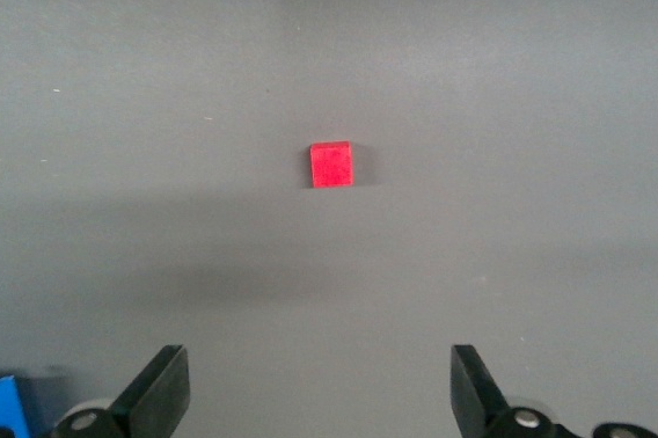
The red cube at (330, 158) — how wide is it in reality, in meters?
Approximately 0.035 m
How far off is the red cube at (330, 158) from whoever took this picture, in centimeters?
Approximately 40.3 cm
